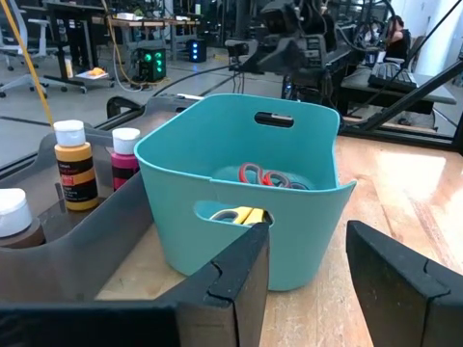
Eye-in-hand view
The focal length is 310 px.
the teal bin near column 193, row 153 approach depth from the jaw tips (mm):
289
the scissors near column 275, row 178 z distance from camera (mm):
444
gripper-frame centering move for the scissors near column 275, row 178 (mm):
left 13 and down 99
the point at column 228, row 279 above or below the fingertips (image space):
below
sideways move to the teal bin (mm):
left 118
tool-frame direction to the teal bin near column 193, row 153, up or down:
down
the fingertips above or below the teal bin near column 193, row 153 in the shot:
below
